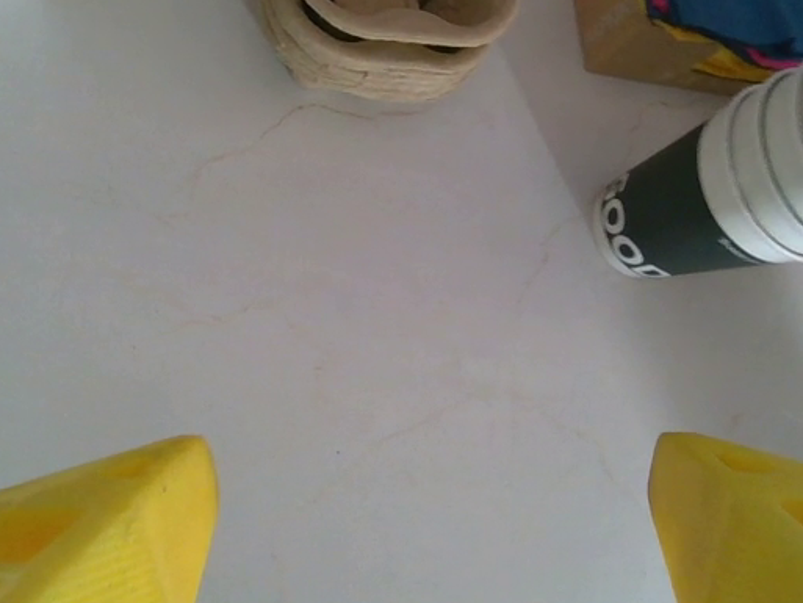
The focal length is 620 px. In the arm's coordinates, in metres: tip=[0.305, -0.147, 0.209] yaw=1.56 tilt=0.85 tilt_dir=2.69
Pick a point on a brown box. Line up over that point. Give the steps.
Brown box: at (625, 43)
Where the gripper would land: (231, 443)
Error right in the picture ≈ 0.204 m
Error up in the picture ≈ 0.226 m
Picture right, in the arm's axes = (cos(yaw), sin(yaw)) = (cos(1.56), sin(1.56)) = (0.011, 1.000)
Picture up, in the arm's axes = (-sin(yaw), cos(yaw)) = (-1.000, 0.011)
Move = error right * picture right + error up * picture up = 0.204 * (0.011, 1.000) + 0.226 * (-1.000, 0.011) = (-0.224, 0.206) m
Target = tip + move = (0.305, -0.147) + (-0.224, 0.206) = (0.081, 0.059) m
Distance to move = sqrt((-0.224)^2 + 0.206^2) = 0.304 m
Lined up to begin with (within 0.02 m)? 0.304 >= 0.02, so no
